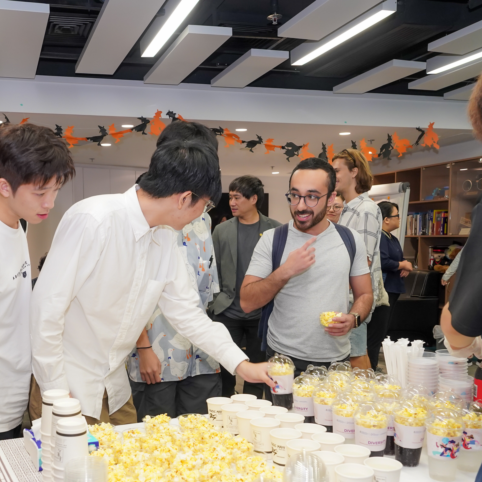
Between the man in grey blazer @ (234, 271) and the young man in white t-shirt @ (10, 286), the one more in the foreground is the young man in white t-shirt.
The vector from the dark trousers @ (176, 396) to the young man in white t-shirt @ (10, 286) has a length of 0.89 m.
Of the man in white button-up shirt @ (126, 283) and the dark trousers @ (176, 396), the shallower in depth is the man in white button-up shirt.
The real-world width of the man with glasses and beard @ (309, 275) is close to 0.42 m.
